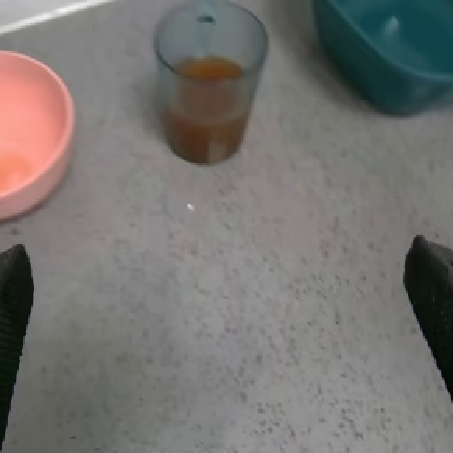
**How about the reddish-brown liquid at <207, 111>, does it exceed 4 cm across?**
Yes

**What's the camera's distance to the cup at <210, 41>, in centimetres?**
39.9 cm

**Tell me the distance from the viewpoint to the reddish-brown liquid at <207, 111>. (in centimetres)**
38.2 cm

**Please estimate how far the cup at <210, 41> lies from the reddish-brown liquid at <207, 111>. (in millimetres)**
64 mm

